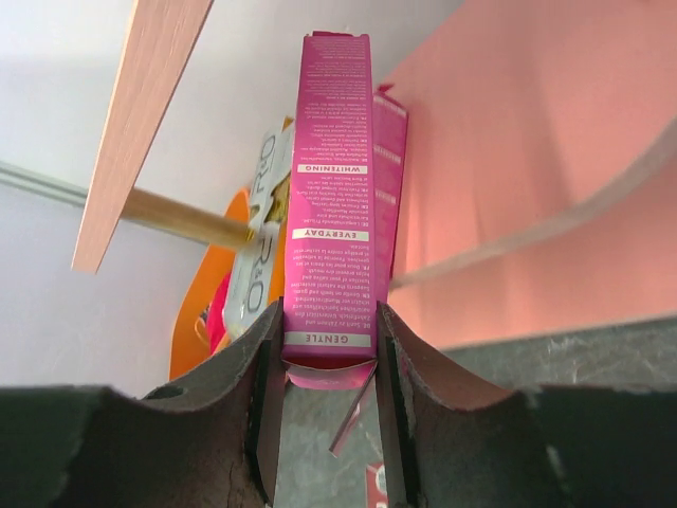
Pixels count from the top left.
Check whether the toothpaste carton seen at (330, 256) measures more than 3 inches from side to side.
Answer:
no
